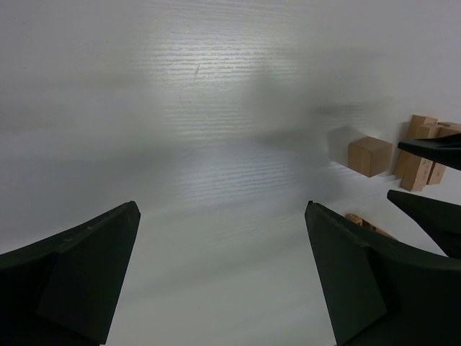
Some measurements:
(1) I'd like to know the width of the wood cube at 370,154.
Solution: 4.0 centimetres
